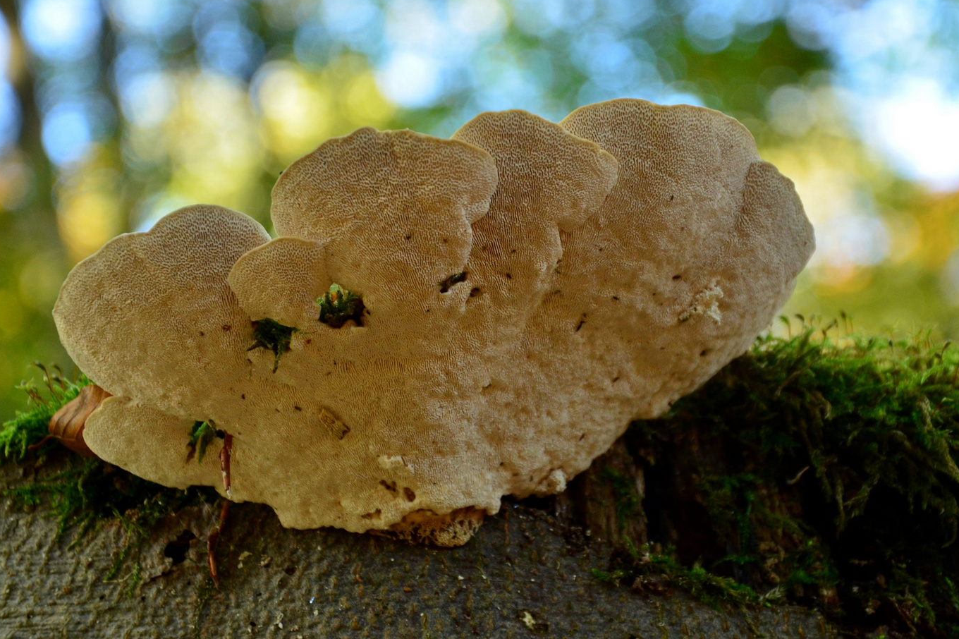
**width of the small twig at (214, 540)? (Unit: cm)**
0.2cm

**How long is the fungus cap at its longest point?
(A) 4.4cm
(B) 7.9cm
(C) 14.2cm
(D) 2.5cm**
C

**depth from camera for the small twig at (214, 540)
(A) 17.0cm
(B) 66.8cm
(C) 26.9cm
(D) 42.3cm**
A

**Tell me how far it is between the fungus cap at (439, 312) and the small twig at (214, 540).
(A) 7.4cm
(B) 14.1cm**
A

